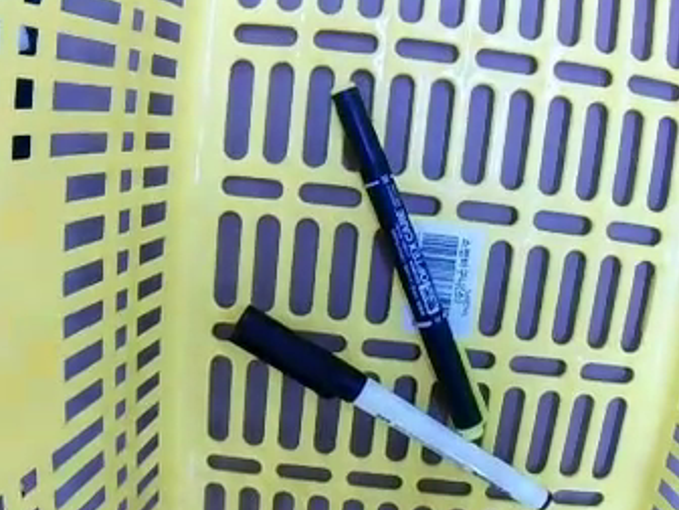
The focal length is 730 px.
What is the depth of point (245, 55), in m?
0.235
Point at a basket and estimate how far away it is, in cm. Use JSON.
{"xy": [17, 124], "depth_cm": 14.3}
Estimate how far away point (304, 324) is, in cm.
26.4
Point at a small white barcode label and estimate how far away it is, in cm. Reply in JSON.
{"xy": [453, 249], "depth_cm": 25.3}
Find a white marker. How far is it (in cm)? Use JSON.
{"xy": [259, 334], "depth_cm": 25.3}
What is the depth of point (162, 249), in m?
0.241
